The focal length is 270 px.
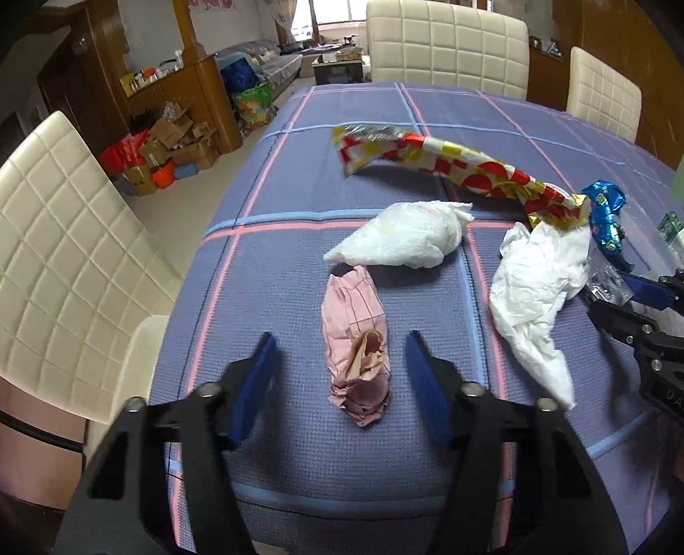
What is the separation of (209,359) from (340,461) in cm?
8.6

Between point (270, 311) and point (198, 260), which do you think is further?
point (198, 260)

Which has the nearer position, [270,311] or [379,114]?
[270,311]

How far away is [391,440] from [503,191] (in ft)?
0.574

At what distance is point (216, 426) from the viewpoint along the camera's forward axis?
0.062 m

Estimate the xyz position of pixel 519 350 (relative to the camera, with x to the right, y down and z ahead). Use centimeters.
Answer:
(8.1, 3.4, 10.0)

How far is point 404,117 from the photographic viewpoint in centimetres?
27.9

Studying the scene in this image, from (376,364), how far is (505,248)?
0.361ft

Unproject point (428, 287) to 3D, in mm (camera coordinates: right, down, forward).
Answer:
(48, 6, 142)

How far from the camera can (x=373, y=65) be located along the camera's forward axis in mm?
448

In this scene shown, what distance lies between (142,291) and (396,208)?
51.9 centimetres

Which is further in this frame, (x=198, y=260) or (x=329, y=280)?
(x=198, y=260)

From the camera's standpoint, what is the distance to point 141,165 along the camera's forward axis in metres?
1.581

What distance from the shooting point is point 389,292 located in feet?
0.469

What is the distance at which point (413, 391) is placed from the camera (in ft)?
0.366

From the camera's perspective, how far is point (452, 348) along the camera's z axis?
0.121 m

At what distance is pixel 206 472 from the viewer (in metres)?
0.043
